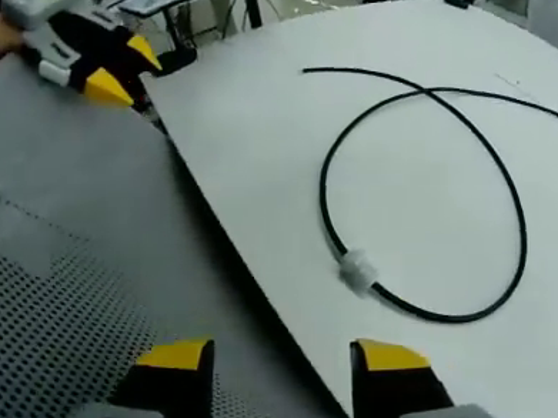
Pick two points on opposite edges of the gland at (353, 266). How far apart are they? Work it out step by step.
True size: about 3.4 cm
Edge pixels: (344, 255), (371, 287)
Size in pixels = sqrt((371 - 344)^2 + (287 - 255)^2) = 42 px
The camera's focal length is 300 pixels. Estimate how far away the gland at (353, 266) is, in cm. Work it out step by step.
Depth = focal length * true size / size in pixels = 300 * 3.4 / 42 = 24.3 cm
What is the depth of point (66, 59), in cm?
17.9
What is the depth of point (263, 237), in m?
0.28
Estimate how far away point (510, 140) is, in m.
0.33
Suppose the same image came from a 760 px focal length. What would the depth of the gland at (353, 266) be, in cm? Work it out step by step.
Depth = focal length * true size / size in pixels = 760 * 3.4 / 42 = 61.5 cm
